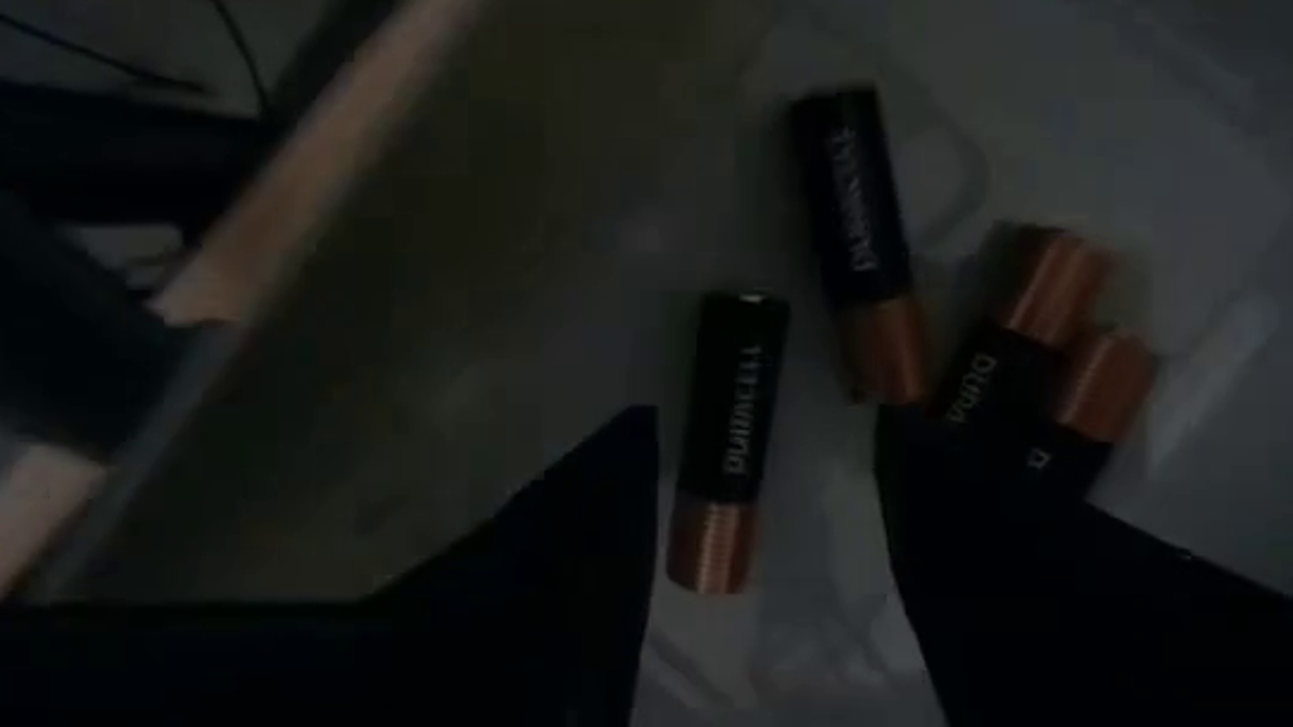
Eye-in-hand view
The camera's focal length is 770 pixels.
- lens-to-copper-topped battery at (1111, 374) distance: 5 inches
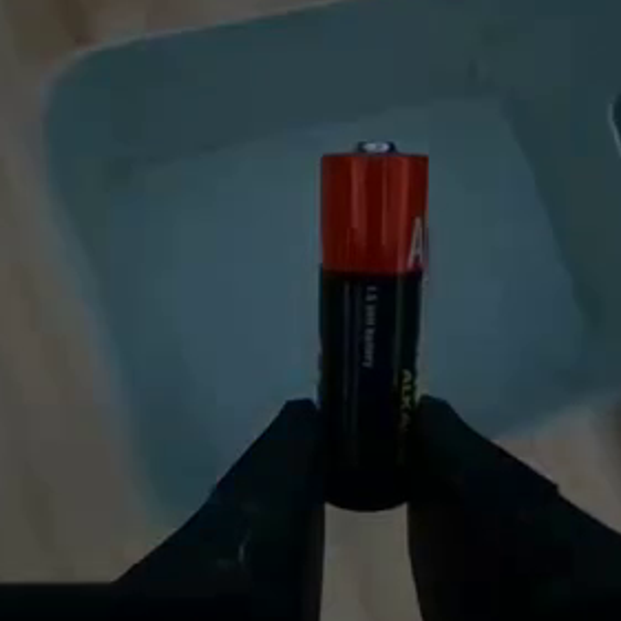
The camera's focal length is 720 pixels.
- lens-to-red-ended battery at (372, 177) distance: 3 inches
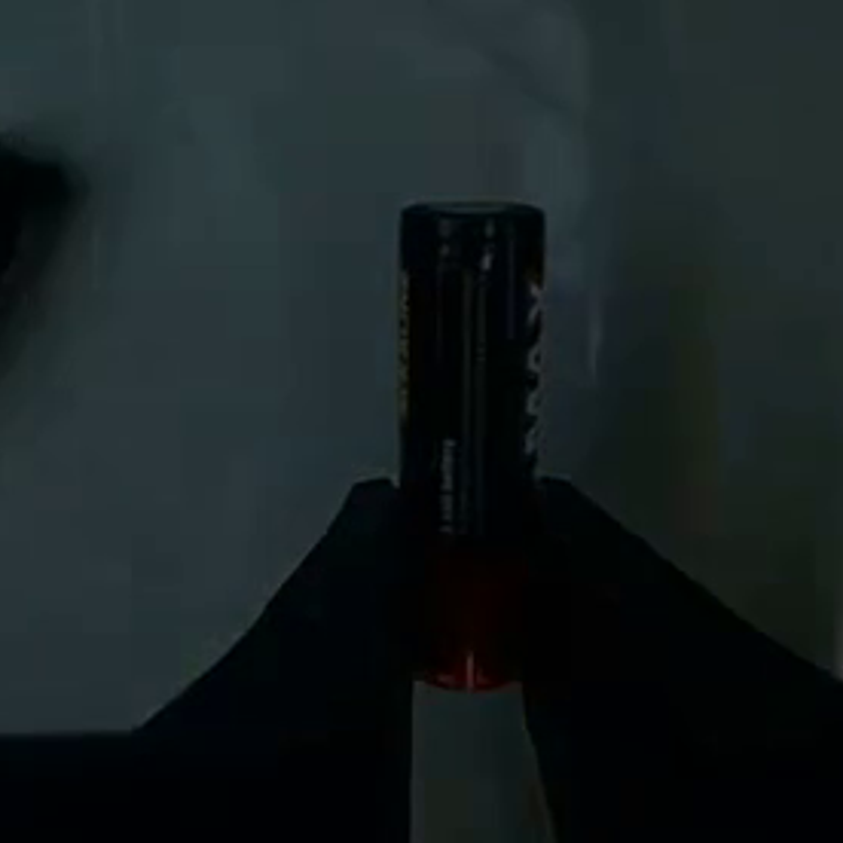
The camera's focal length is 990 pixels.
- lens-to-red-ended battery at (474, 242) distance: 4 inches
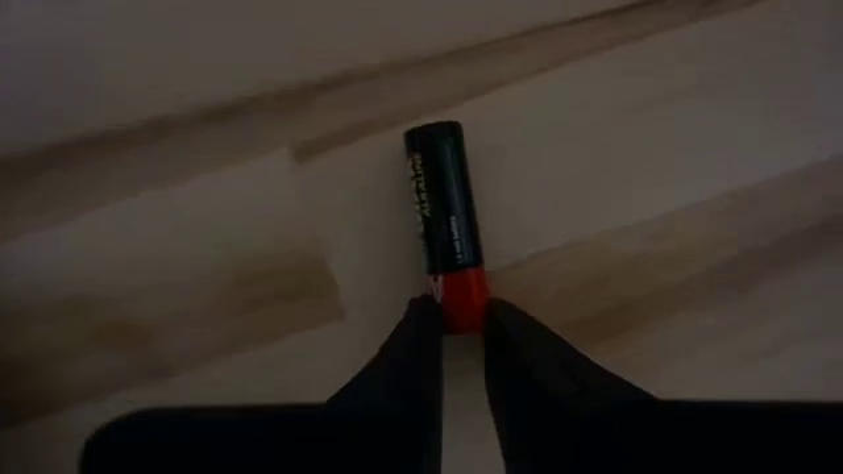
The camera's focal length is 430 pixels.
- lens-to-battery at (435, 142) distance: 4 inches
